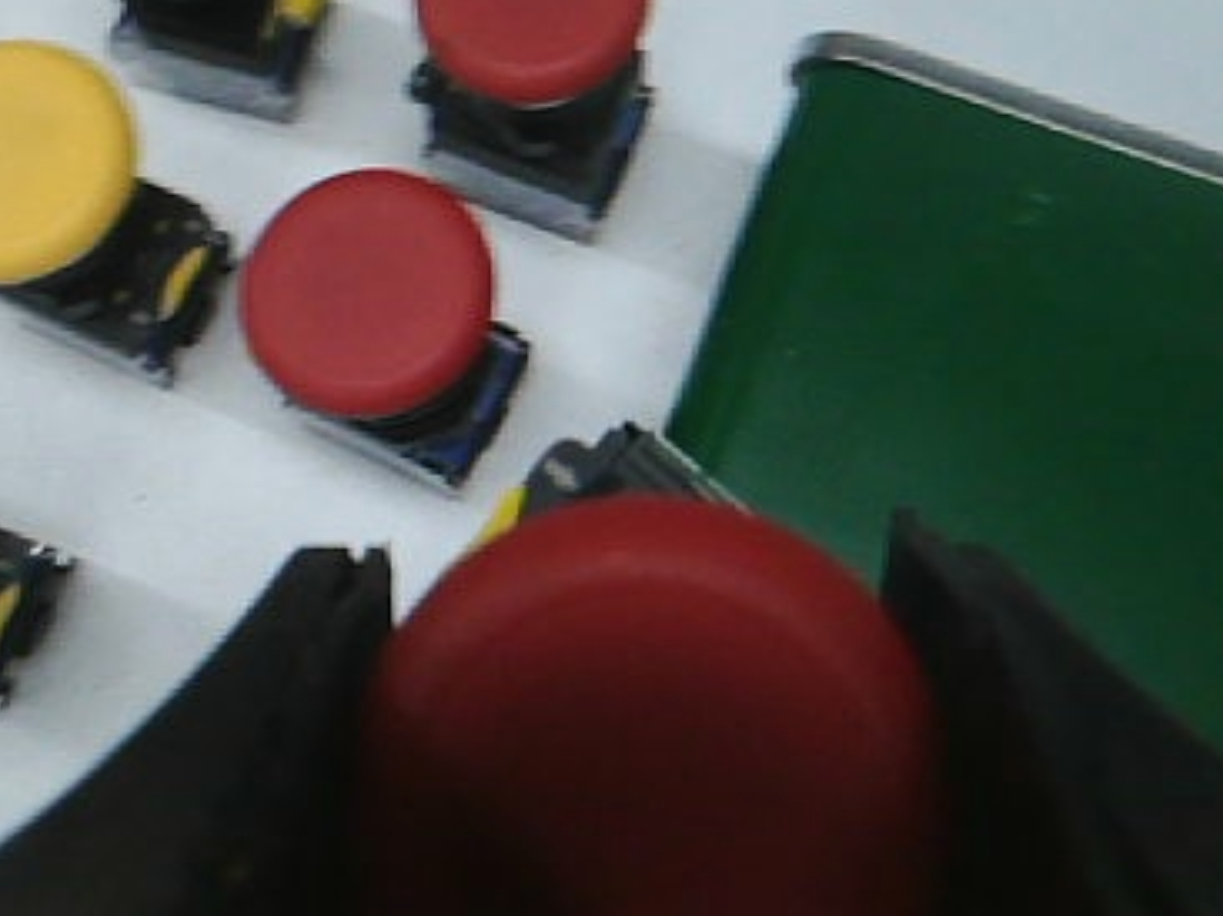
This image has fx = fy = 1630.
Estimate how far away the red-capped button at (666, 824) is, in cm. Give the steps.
Physical size ≈ 3.7 cm
Opposite edges: (355, 824), (943, 824)
Apparent size = 943 - 355 = 588 px
Depth = focal length × physical size / apparent size = 1630 × 3.7 / 588 = 10.3 cm
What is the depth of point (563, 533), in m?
0.106
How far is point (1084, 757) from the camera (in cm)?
9.0
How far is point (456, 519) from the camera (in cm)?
30.5
